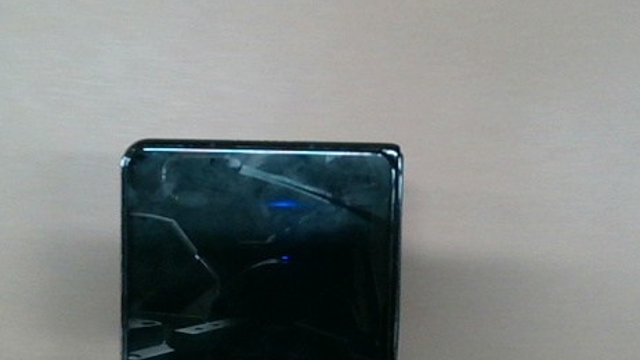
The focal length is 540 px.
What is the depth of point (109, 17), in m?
0.170
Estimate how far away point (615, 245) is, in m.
0.188
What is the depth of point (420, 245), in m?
0.182
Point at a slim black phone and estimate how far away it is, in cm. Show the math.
Position in the image: (261, 247)
Edge pixels: (123, 333), (396, 333)
Size in pixels = 396 - 123 = 273 px
Physical size ≈ 6.9 cm
Distance from the camera = focal length · physical size / size in pixels = 540 · 6.9 / 273 = 13.6 cm
